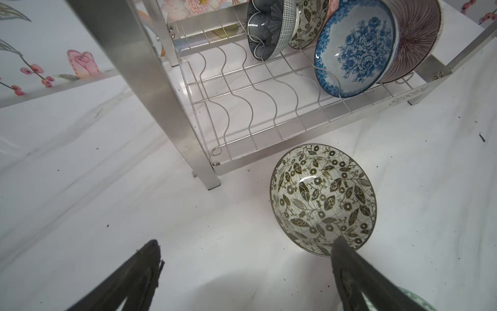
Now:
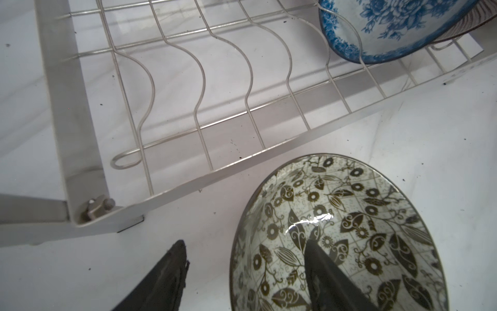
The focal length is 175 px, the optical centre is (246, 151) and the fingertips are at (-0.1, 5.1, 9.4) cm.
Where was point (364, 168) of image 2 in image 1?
[335, 150]
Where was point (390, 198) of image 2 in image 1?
[350, 165]
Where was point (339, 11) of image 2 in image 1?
[327, 68]
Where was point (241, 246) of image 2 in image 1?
[273, 191]
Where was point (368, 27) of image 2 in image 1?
[346, 75]
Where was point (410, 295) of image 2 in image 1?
[362, 213]
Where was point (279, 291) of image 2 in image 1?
[294, 219]
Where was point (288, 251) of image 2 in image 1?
[299, 201]
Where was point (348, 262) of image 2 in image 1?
[335, 207]
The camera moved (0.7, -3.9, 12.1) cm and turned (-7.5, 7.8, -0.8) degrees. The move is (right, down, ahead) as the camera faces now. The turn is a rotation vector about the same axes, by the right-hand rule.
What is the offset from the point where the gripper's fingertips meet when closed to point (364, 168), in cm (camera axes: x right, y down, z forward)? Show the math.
Match in image 1: (335, 150)
Lens distortion: small
Without the rotation = (335, 150) rotated by (7.5, -7.8, 0.8) degrees = (308, 129)
Disparity in x = 308 - 364 = -56 px
Pixels from centre = 308 - 246 = 62 px
Depth = (focal length * move right - pixels from centre * move ahead) / disparity = (175 * 0.7 - 62 * 12.1) / (-56) = (122.5 - 750.2) / (-56) = -627.7 / (-56) = 11.2 cm
Right of the camera = (x - centre x) * depth / focal length = (364 - 246) * 11.2 / 175 = 7.6 cm
Down from the camera = (y - centre y) * depth / focal length = (168 - 151) * 11.2 / 175 = 1.1 cm
From the fingertips = (right, down, depth) - fingertips = (7.6, 1.1, 11.2) - (-0.1, 5.1, 9.4) = (7.7, -4.0, 1.8) cm
Between the fingers? no
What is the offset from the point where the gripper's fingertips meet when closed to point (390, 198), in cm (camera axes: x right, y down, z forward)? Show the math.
Match in image 1: (350, 165)
Lens distortion: small
Without the rotation = (350, 165) rotated by (7.5, -7.8, 0.8) degrees = (320, 143)
Disparity in x = 320 - 390 = -70 px
Pixels from centre = 320 - 246 = 74 px
Depth = (focal length * move right - pixels from centre * move ahead) / disparity = (175 * 0.7 - 74 * 12.1) / (-70) = (122.5 - 895.4) / (-70) = -772.9 / (-70) = 11.0 cm
Right of the camera ≈ 9.1 cm
Down from the camera ≈ 2.8 cm
From the fingertips = (right, down, depth) - fingertips = (9.1, 2.8, 11.0) - (-0.1, 5.1, 9.4) = (9.2, -2.3, 1.6) cm
Between the fingers? no
